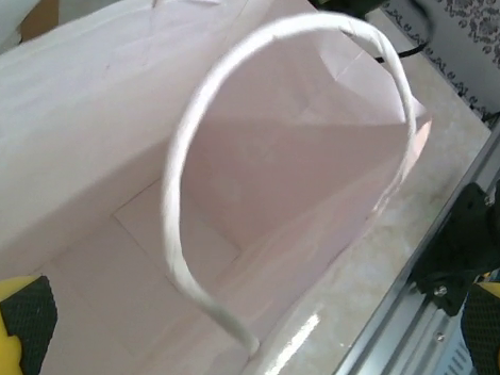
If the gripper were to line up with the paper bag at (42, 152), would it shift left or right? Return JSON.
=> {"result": "left"}
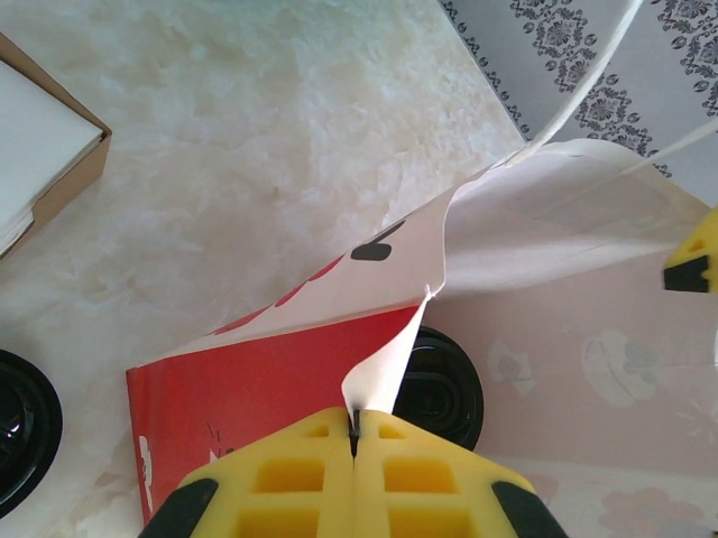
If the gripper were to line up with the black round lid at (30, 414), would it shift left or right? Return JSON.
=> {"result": "left"}
